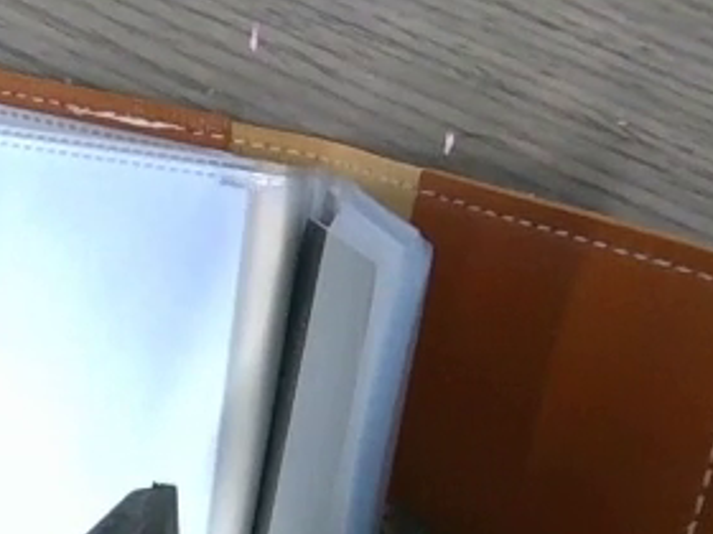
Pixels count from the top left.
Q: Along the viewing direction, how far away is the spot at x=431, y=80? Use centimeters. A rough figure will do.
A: 17 cm.
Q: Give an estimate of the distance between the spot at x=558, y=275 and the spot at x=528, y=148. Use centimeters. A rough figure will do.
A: 2 cm.
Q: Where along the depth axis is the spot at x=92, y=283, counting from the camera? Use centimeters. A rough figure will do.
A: 17 cm.
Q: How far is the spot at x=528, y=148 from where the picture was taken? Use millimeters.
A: 169 mm.
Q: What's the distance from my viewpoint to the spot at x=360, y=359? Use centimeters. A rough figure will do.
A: 12 cm.
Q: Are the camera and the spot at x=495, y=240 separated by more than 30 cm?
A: Nope.
